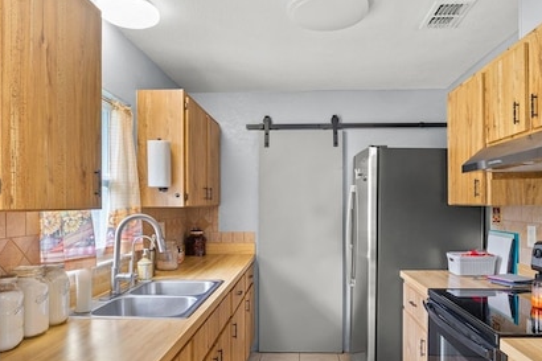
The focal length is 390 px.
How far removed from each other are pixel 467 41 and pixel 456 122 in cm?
57

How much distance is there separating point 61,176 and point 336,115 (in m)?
2.84

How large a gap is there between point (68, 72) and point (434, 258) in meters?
2.43

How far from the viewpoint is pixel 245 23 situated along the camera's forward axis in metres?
2.43

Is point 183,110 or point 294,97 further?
point 294,97

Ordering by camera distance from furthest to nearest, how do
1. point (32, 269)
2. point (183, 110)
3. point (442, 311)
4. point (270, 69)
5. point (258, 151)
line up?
point (258, 151) > point (270, 69) > point (183, 110) > point (442, 311) > point (32, 269)

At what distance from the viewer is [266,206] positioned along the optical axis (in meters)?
3.71

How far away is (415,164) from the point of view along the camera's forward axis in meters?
2.73

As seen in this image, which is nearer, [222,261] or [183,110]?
[183,110]

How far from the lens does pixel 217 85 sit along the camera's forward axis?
364 centimetres

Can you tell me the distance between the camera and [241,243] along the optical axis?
3.74 metres

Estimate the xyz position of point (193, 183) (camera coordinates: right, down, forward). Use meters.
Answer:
(-0.54, 0.02, 2.81)

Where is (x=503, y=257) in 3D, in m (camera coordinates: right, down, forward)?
(1.50, 0.50, 2.44)

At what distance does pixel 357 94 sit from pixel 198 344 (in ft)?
9.29

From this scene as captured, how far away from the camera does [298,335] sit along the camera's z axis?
3582 millimetres

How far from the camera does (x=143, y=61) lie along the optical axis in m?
2.95

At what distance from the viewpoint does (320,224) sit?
365 centimetres

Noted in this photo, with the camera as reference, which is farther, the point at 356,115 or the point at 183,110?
the point at 356,115

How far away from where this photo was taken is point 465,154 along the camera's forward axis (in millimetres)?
2391

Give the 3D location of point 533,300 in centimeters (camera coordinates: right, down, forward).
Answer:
(111, 51, 158)

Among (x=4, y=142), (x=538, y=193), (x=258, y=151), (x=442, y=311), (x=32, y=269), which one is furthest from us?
(x=258, y=151)

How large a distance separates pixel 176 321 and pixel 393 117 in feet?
9.51

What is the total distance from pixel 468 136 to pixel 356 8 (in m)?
1.01
